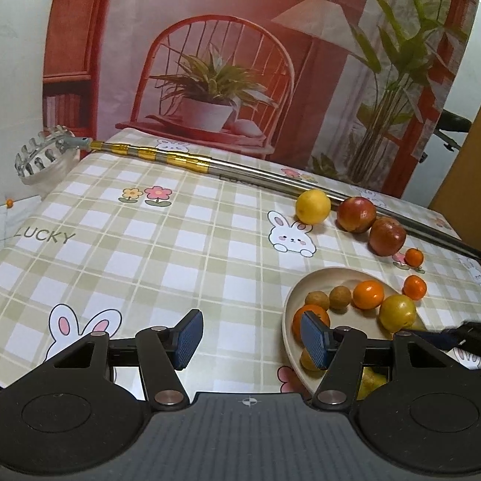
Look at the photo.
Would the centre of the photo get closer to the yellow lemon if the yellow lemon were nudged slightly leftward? Yes
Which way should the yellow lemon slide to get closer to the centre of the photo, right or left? Left
